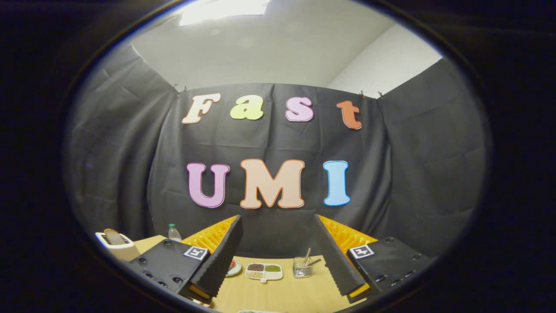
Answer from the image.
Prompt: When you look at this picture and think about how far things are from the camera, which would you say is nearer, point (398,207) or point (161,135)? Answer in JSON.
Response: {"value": "point (398,207)"}

